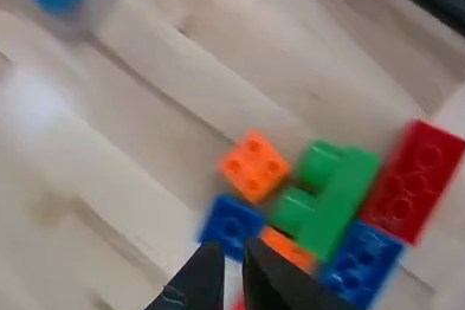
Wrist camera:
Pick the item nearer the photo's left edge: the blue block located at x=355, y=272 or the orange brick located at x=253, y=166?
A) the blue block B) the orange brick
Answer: B
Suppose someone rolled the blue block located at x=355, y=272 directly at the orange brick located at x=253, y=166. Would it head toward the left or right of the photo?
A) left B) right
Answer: A
